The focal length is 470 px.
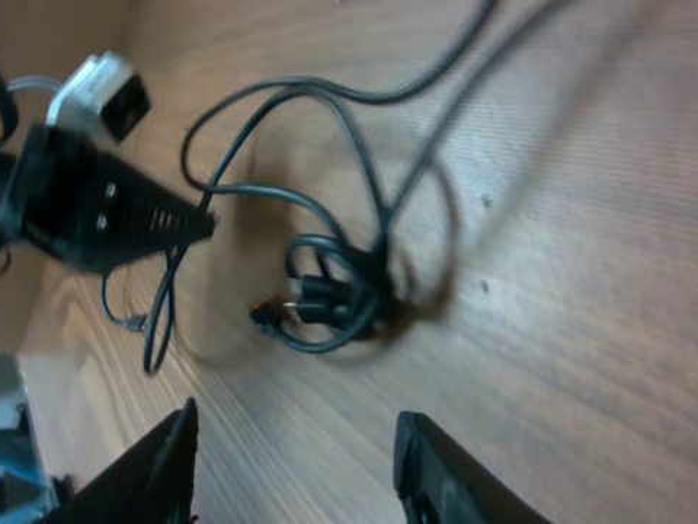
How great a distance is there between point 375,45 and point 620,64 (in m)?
0.138

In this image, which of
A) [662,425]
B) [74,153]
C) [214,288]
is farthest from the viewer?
[214,288]

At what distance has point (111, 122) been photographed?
29.7 centimetres

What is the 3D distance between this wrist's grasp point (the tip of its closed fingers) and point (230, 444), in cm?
22.6

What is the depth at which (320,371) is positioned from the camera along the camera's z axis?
25.4 cm

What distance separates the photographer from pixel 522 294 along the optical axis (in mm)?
188

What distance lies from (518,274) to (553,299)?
0.016 metres

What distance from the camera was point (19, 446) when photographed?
1.858 m

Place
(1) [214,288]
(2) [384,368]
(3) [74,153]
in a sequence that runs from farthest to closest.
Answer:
(1) [214,288]
(3) [74,153]
(2) [384,368]

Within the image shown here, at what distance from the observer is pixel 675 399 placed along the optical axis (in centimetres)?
15.1

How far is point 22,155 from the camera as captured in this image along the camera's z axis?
0.239m

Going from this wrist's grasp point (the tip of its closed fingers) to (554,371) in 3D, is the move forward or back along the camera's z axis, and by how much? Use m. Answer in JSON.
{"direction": "forward", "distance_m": 0.081}

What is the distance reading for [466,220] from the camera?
0.212m

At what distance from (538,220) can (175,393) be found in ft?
0.957

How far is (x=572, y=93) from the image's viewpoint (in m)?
0.192

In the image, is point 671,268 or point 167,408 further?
point 167,408

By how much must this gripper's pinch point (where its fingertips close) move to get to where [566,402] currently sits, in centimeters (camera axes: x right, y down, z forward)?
(8.4, 1.4, 7.6)

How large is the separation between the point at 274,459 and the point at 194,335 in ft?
0.430

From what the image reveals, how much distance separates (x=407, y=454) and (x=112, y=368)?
442 mm

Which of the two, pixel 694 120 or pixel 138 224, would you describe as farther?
pixel 138 224

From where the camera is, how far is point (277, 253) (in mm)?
301

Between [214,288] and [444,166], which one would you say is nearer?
[444,166]

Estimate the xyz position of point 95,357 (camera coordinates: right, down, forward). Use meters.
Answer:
(-0.281, 0.106, 0.495)

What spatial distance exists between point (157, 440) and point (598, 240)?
6.27 inches

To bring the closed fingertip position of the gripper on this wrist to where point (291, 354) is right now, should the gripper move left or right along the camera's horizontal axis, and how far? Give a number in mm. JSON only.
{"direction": "left", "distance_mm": 24}

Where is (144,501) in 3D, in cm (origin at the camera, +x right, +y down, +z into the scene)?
(-2.9, 3.4, 6.4)

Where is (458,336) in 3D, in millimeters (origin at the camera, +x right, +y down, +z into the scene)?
(45, 31, 203)
